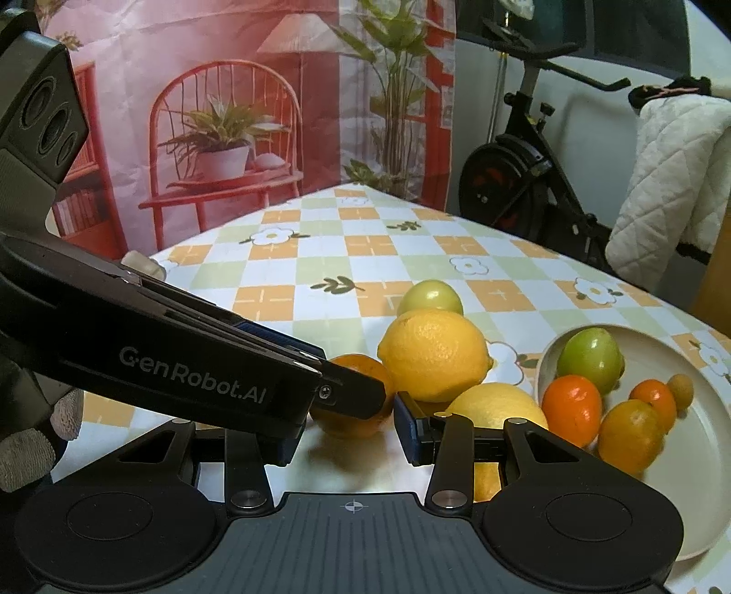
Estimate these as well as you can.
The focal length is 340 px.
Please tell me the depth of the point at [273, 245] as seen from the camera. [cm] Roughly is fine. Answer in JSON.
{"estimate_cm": 39}

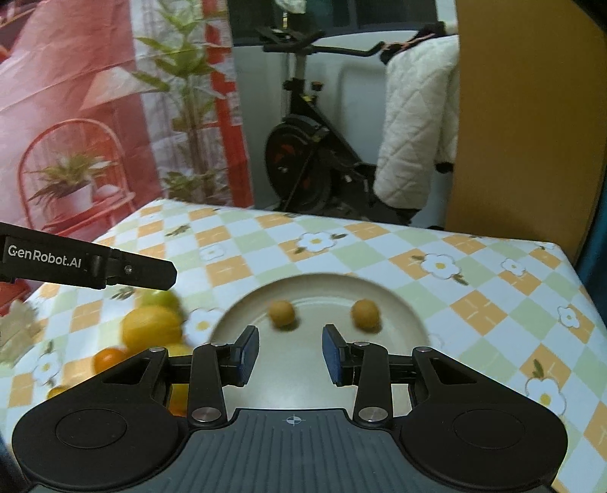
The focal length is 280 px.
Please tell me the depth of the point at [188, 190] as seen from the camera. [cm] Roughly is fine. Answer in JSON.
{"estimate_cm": 102}

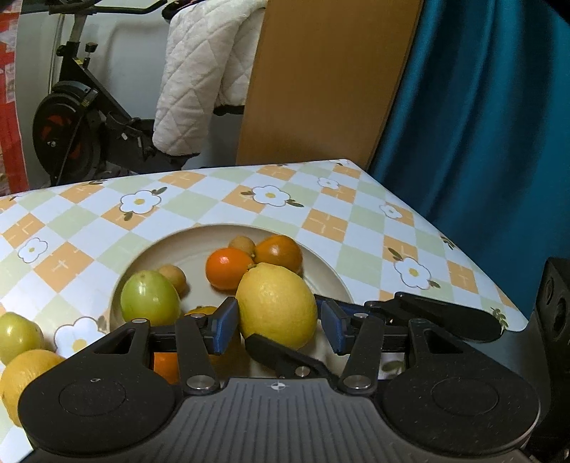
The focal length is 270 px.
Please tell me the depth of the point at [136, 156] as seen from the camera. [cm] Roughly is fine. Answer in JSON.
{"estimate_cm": 87}

